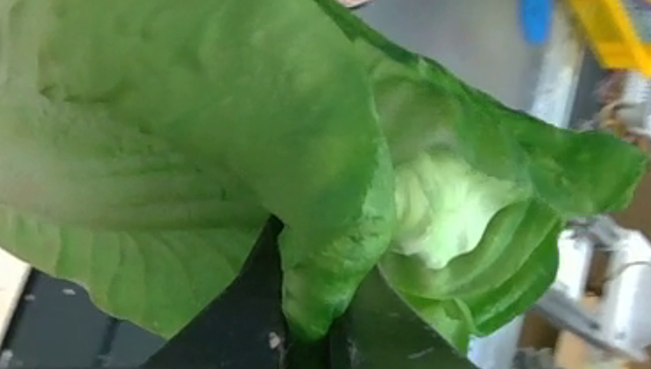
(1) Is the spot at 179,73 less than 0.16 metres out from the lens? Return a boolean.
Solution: True
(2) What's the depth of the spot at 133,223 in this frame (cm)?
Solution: Roughly 13.3 centimetres.
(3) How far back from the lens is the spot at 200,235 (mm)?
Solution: The camera is 130 millimetres from the spot at 200,235.
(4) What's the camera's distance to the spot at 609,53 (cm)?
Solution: That's 97.6 centimetres.
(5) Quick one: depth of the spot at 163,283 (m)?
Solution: Estimated at 0.134 metres.
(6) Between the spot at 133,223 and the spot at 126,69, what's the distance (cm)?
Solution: roughly 2.9 centimetres
